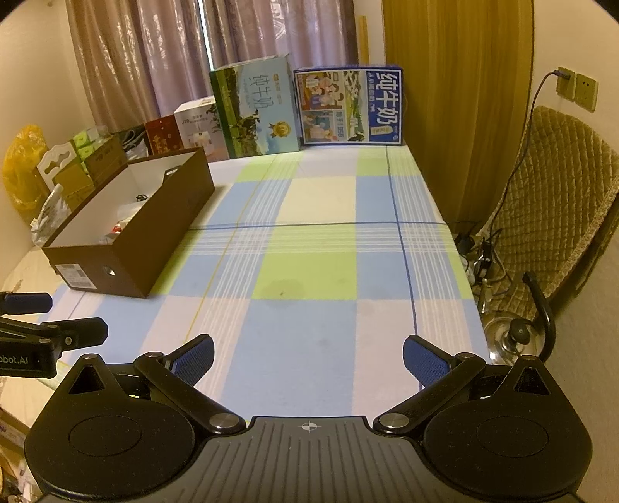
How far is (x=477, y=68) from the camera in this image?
1.973ft

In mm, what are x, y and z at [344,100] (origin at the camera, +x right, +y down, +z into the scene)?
(94, -439, 663)

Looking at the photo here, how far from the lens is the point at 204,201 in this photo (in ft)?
2.007

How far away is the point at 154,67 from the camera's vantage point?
4.120ft

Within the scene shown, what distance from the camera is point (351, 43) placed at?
1.197 metres

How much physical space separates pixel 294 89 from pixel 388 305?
60.1 cm

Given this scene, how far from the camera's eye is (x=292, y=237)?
0.496 meters

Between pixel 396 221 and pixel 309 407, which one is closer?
pixel 309 407

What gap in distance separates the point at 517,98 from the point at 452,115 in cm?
26.3

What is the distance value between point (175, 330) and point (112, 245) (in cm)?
15.4

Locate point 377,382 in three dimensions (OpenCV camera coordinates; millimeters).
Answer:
(75, 126, 296)

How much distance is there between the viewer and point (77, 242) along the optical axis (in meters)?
0.475

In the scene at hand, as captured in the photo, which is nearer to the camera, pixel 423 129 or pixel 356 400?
pixel 356 400

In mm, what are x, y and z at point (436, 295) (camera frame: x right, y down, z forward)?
(176, 37, 372)

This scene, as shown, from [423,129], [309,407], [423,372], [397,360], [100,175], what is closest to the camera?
[423,372]

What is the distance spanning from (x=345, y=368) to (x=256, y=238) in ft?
0.948

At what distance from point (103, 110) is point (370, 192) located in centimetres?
208.5

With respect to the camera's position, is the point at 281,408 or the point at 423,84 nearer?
the point at 281,408

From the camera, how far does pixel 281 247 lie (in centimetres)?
48.1

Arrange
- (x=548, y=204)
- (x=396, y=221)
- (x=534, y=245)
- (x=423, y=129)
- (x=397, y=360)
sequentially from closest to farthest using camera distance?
(x=397, y=360)
(x=396, y=221)
(x=548, y=204)
(x=534, y=245)
(x=423, y=129)

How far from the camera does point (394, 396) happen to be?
0.920 feet

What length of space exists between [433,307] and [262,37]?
1.604m

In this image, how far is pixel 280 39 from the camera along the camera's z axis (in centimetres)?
117.9
